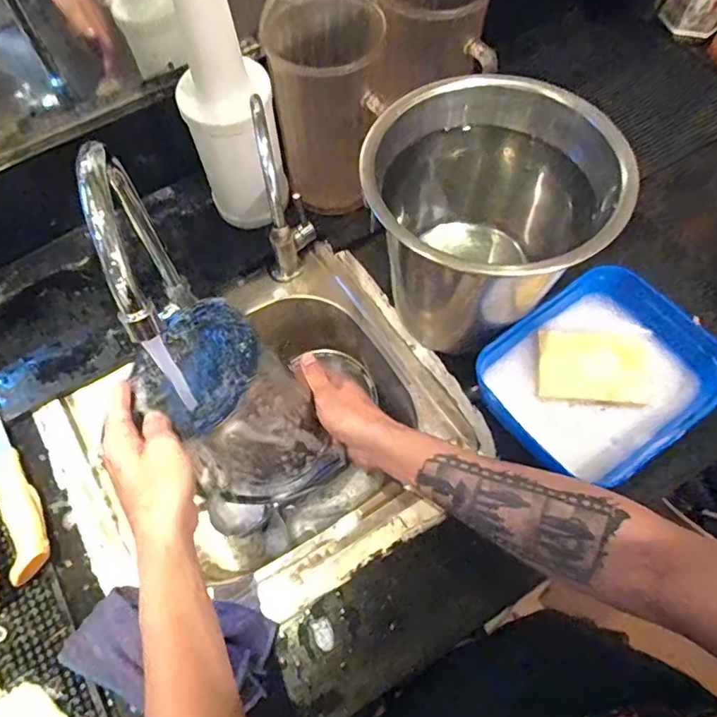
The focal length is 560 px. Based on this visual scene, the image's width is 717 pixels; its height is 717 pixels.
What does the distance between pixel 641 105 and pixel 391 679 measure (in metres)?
0.900

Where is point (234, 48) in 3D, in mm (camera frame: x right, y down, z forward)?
(-117, -288, 514)

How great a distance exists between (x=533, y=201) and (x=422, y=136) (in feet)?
0.465

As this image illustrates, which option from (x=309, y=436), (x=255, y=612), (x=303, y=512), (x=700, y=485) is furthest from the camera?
(x=700, y=485)

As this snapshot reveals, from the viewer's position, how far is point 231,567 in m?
0.655

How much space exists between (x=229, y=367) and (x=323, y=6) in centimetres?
41.2

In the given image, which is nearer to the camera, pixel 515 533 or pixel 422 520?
pixel 515 533

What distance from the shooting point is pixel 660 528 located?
1.297ft

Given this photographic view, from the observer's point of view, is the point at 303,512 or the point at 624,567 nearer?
the point at 624,567

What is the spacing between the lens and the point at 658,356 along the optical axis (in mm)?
585

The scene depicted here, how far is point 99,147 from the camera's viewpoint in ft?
1.266

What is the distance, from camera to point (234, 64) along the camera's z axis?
0.525 metres

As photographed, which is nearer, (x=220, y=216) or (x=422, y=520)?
(x=422, y=520)

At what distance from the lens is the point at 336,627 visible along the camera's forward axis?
502 millimetres

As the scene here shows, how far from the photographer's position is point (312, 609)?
0.508 meters

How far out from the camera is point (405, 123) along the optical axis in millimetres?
491

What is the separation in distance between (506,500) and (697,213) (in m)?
0.746

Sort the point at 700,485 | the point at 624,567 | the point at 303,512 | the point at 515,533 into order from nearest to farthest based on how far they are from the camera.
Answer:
the point at 624,567, the point at 515,533, the point at 303,512, the point at 700,485

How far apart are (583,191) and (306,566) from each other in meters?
0.440

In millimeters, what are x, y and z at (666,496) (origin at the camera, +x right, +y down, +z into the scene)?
(683, 309, 1282)

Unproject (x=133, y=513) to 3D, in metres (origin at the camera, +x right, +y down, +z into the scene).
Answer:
(-0.160, 0.110, 0.386)

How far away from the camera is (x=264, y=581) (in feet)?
1.722

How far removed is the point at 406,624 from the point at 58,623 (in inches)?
12.58
